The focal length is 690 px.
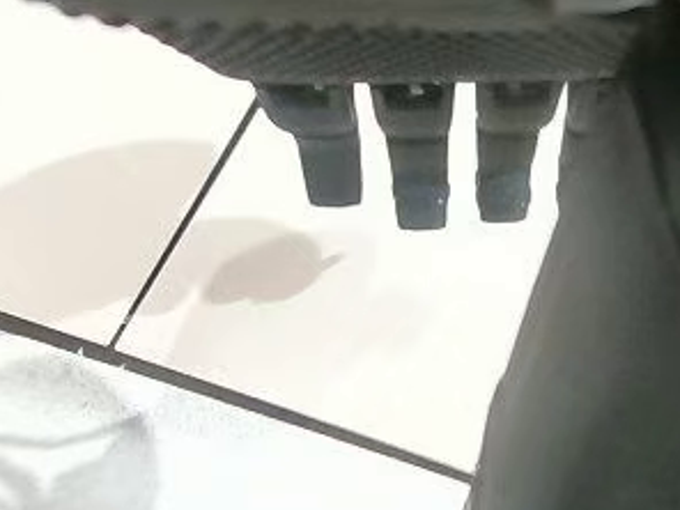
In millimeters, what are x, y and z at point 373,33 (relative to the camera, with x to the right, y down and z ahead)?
(4, -22, 70)

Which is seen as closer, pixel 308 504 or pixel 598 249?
pixel 598 249

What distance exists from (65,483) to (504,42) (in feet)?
2.031

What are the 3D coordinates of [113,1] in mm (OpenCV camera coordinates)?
(-20, -23, 71)

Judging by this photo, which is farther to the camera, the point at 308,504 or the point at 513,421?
the point at 308,504

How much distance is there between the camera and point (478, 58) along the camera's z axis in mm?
71

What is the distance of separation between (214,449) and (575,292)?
62.4cm

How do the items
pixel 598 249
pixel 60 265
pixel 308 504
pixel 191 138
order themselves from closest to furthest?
pixel 598 249, pixel 191 138, pixel 60 265, pixel 308 504

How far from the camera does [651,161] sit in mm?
49

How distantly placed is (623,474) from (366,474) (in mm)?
651

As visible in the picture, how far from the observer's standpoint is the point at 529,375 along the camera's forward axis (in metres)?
0.068

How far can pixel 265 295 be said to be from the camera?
0.457 m

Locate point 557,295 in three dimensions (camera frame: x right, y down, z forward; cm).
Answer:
(2.0, 0.4, 6.2)

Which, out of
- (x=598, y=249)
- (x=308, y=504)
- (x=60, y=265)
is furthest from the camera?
(x=308, y=504)

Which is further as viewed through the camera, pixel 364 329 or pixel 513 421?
pixel 364 329

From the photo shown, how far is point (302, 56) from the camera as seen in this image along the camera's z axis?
78 millimetres

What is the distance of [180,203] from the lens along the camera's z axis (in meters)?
0.393

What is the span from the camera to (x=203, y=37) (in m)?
0.078

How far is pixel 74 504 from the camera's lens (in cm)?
60.9

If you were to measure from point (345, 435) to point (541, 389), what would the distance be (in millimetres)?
638

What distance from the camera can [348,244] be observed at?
391mm

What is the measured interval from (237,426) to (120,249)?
261mm

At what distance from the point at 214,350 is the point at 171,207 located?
162 millimetres
